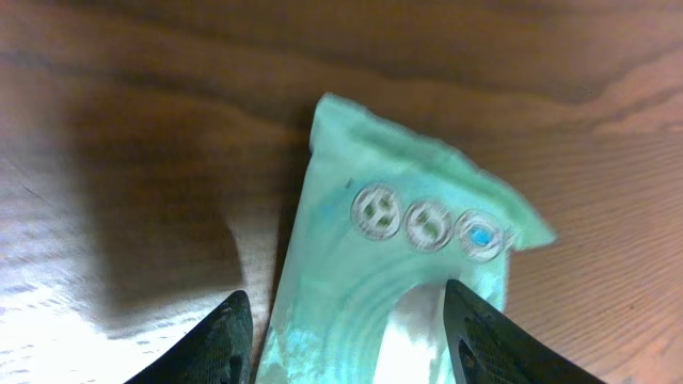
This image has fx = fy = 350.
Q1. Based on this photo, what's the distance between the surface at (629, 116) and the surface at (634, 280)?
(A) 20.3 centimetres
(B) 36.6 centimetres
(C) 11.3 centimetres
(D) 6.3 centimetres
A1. (C)

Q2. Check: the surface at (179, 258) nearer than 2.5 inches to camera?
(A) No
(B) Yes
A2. (A)

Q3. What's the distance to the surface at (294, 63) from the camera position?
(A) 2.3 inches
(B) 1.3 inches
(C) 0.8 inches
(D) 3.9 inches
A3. (D)

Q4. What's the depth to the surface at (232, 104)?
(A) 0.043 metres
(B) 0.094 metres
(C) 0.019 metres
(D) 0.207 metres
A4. (B)

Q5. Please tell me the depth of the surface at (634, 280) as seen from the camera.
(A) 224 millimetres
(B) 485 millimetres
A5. (A)

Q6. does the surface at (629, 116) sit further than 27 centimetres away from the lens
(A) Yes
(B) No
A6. (B)

